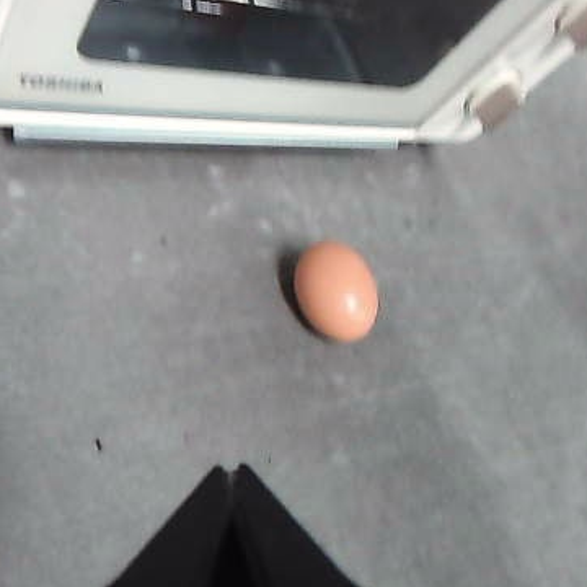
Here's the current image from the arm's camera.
Query: In the image, which direction should the egg @ (335, 282) be nudged to increase its distance from the cream TOSHIBA toaster oven @ (432, 22), left or right?
Result: left
Query: For someone opposite the camera, to bring the egg @ (335, 282) closer to the cream TOSHIBA toaster oven @ (432, 22), should I say move it to your right or left?
Result: left
Query: If you crop this photo a little at a time from the bottom edge, which of the egg @ (335, 282) or the cream TOSHIBA toaster oven @ (432, 22) gets cut off first?
Result: the egg
Query: If y counts upward from the bottom of the image, does max(y of the cream TOSHIBA toaster oven @ (432, 22), y of the egg @ (335, 282)) equal the y of the cream TOSHIBA toaster oven @ (432, 22)?
Result: yes
